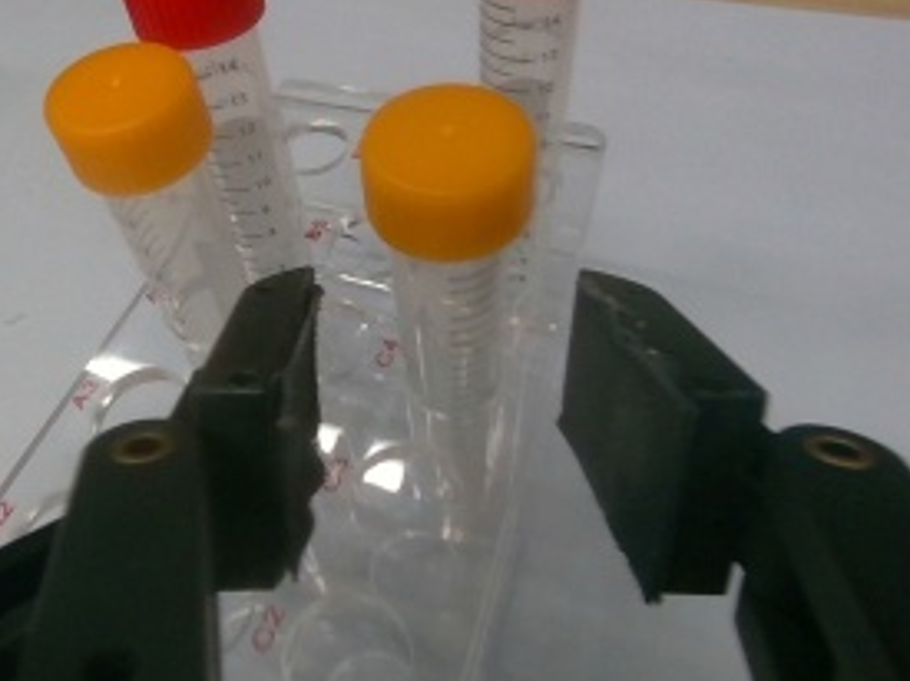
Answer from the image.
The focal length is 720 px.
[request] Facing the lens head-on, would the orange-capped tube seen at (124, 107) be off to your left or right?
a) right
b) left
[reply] a)
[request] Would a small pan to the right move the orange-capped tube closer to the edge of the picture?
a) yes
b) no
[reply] a)
